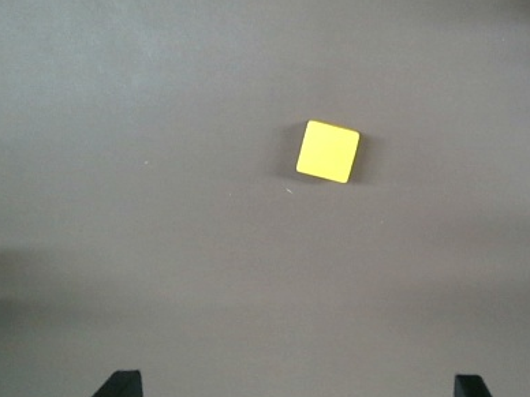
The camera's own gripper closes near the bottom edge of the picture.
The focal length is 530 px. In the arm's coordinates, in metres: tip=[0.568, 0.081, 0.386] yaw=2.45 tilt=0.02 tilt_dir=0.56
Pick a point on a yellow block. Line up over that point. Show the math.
Yellow block: pixel (327, 156)
Where the gripper would land: (326, 202)
Error right in the picture ≈ 0.003 m
Error up in the picture ≈ 0.052 m
Picture right, in the arm's axes = (cos(yaw), sin(yaw)) = (cos(2.45), sin(2.45)) = (-0.770, 0.638)
Picture up, in the arm's axes = (-sin(yaw), cos(yaw)) = (-0.638, -0.770)
Move = error right × picture right + error up × picture up = 0.003 × (-0.770, 0.638) + 0.052 × (-0.638, -0.770) = (-0.035, -0.038) m
New position = tip + move = (0.568, 0.081) + (-0.035, -0.038) = (0.533, 0.043) m
Distance to move = √((-0.035)² + (-0.038)²) = 0.052 m
Lined up before moving (within 0.02 m)? 0.052 ≥ 0.02, so no
